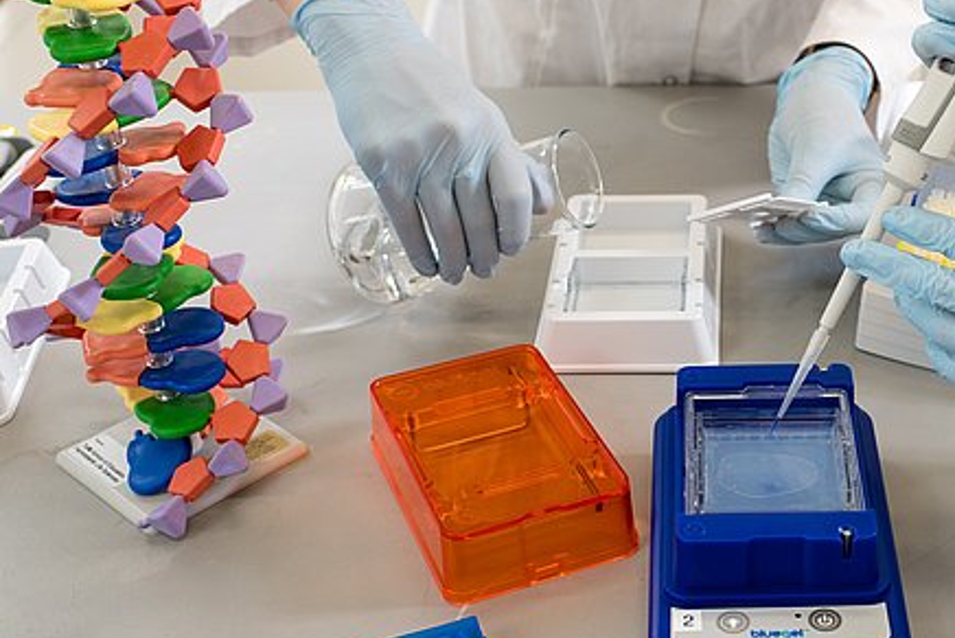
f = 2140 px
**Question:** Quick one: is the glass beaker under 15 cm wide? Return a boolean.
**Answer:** True

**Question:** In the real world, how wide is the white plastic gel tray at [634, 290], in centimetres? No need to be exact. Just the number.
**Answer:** 9

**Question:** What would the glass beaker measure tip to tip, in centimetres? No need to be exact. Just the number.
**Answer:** 14

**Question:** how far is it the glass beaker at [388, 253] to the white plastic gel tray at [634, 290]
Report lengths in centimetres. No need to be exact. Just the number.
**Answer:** 13

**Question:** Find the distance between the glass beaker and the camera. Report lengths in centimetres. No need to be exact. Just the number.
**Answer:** 106

